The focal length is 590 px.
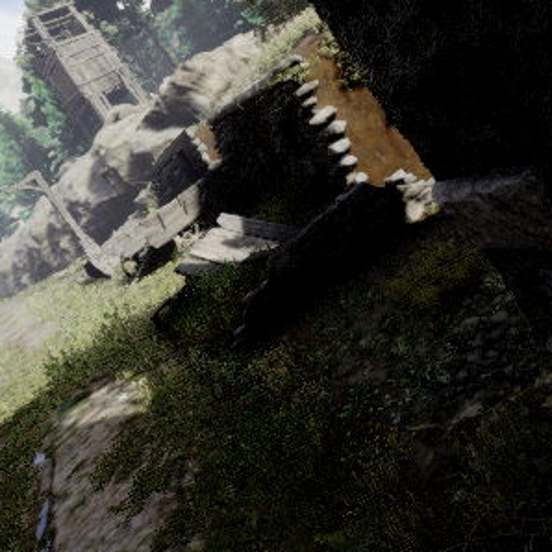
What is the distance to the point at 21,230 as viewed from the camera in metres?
42.9

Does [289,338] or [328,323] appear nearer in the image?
[328,323]

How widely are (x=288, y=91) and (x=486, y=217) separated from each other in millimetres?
7603

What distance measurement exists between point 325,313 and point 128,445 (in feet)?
9.26

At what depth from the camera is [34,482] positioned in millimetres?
8750

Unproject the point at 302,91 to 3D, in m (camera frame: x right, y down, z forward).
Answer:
(0.42, -2.80, 8.62)

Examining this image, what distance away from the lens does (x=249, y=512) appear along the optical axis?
5236mm

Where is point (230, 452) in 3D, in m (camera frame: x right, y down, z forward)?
(-0.40, 1.60, 6.05)

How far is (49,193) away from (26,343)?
1024cm

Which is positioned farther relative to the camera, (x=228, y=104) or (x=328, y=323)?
(x=228, y=104)

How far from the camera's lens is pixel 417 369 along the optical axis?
548cm

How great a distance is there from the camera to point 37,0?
45403 mm

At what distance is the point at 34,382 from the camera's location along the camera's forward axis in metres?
13.1

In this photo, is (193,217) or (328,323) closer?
(328,323)

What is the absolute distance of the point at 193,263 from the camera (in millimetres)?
11285

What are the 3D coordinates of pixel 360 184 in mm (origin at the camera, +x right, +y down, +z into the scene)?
(1226, -1336, 8345)

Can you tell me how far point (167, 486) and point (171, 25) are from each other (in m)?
60.8

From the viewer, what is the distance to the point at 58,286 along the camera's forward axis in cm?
2601

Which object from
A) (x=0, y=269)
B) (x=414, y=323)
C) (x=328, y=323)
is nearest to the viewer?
(x=414, y=323)

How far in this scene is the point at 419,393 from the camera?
5317mm

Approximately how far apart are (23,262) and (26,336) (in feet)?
81.6

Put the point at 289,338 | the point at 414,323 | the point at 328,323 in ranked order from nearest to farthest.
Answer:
the point at 414,323
the point at 328,323
the point at 289,338

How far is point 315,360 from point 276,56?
5.80 meters
